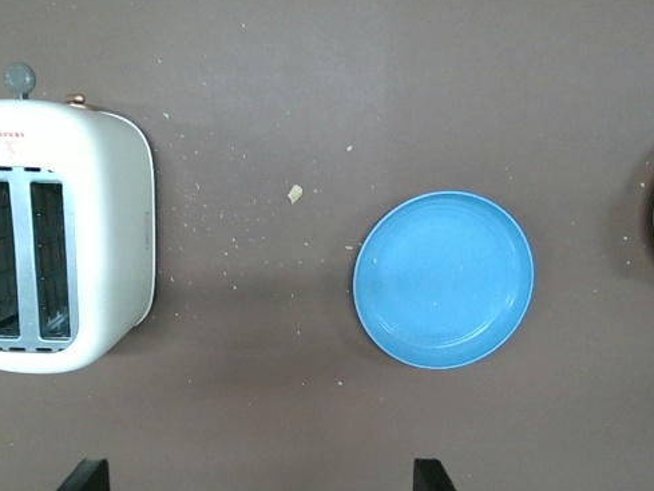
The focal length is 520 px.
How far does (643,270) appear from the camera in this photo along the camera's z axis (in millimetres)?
609

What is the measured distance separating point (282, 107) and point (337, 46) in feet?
0.274

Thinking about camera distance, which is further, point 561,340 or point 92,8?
point 561,340

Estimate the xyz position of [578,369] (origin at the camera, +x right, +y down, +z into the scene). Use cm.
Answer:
(29.7, 14.8, 62.1)

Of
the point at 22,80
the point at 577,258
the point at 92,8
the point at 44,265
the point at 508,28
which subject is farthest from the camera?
the point at 577,258

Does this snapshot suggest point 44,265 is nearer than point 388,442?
Yes

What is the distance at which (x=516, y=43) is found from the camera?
22.06 inches

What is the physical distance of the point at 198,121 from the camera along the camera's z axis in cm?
54.5

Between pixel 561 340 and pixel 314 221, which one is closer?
pixel 314 221

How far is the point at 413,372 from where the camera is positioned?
0.606 metres

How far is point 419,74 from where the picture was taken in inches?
21.93

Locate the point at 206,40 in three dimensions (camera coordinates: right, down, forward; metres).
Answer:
(-0.124, -0.209, 0.534)

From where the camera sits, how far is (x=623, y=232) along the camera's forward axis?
600 millimetres

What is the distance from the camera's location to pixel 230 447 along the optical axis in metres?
0.603

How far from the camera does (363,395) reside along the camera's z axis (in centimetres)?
60.6

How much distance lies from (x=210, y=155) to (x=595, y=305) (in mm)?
468

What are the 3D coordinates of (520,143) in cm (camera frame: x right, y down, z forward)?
(20.8, -10.9, 57.6)

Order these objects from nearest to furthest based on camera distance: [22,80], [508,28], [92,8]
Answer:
[22,80] < [92,8] < [508,28]

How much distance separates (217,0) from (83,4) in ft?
0.442

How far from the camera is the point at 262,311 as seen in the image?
58.1cm

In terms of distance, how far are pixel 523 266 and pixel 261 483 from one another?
399 millimetres

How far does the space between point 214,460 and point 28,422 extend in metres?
0.224

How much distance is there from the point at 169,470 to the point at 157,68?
1.506ft
